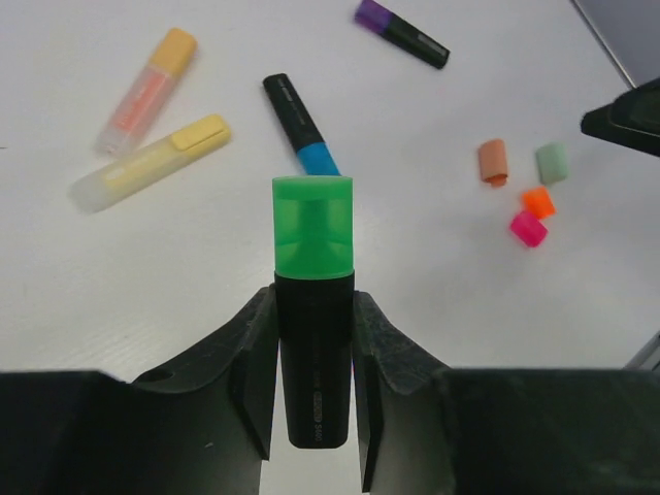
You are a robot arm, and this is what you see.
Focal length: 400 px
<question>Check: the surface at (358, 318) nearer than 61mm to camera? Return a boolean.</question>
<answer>false</answer>
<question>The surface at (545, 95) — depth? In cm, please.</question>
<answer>approximately 45.8cm</answer>
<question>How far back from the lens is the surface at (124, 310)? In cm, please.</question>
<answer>approximately 26.8cm</answer>
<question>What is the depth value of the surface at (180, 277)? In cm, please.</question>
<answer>approximately 28.5cm</answer>
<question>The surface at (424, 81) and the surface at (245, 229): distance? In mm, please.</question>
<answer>approximately 243mm</answer>
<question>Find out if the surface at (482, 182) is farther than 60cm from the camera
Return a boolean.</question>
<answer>false</answer>
